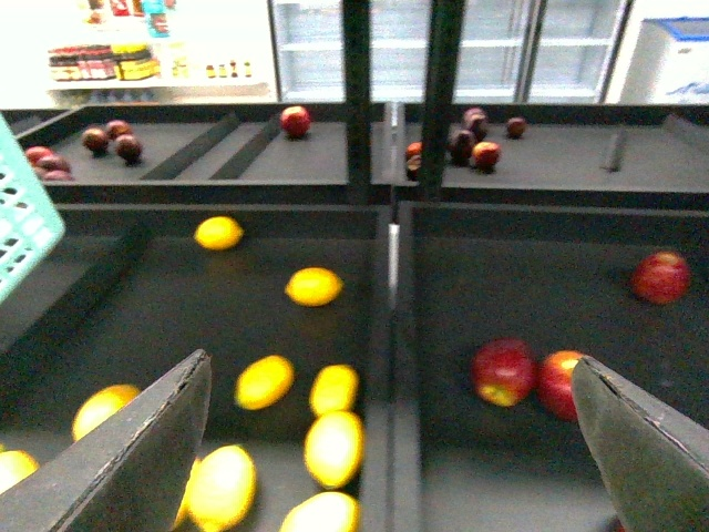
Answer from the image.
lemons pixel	(334, 447)
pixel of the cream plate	Cream plate not visible.
